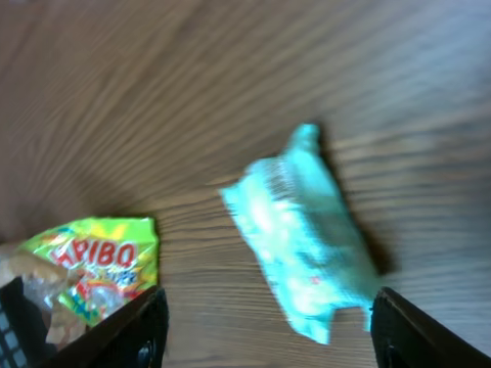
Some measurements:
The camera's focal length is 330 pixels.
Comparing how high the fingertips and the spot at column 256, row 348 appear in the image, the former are higher.
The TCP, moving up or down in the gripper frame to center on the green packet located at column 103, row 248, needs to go 5in down.
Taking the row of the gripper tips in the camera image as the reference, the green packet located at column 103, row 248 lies above it.
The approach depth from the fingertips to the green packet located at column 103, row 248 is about 8in.
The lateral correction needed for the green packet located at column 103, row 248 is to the left.
